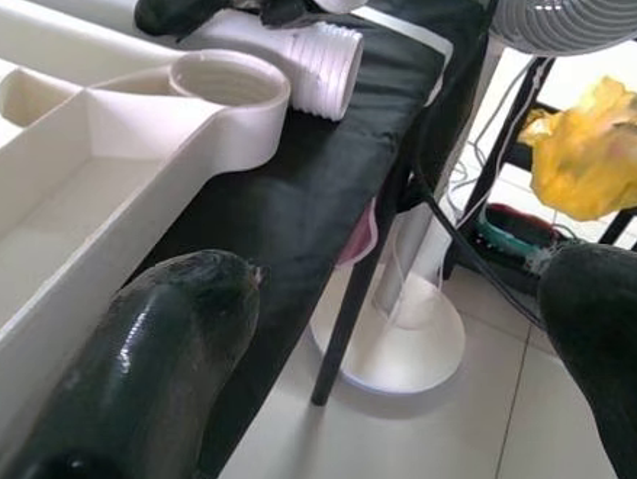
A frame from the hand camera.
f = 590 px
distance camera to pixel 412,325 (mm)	1154
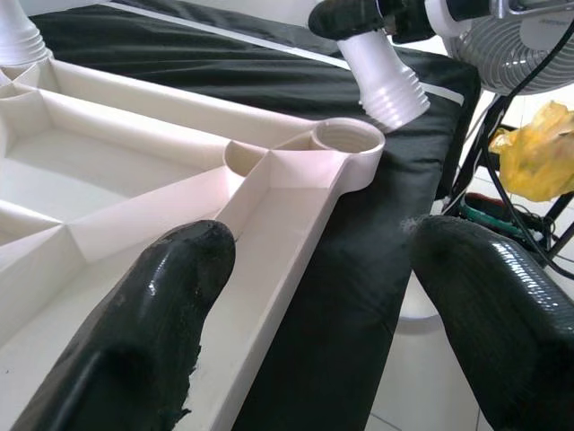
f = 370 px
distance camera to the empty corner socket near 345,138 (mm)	331
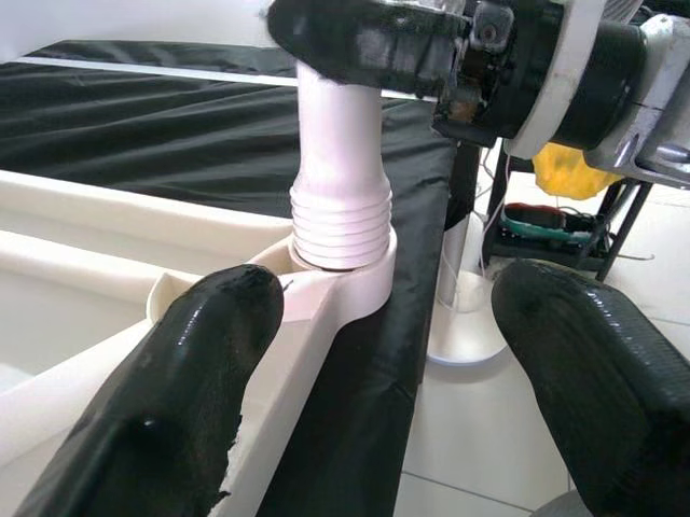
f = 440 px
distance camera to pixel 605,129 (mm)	147
